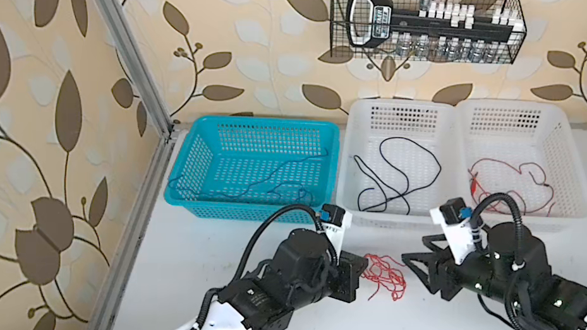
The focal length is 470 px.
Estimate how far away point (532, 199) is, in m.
1.066
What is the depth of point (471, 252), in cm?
69.2
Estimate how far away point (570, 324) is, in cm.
55.7
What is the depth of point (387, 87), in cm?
116.3
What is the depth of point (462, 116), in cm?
113.4
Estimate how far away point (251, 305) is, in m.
0.589
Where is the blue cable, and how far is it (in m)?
(278, 184), 1.098 m
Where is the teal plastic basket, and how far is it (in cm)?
(252, 169), 113.7 cm
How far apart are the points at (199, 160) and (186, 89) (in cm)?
21.3
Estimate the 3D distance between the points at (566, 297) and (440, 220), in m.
0.192
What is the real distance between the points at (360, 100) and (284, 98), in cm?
19.6
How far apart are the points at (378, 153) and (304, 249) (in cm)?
59.0
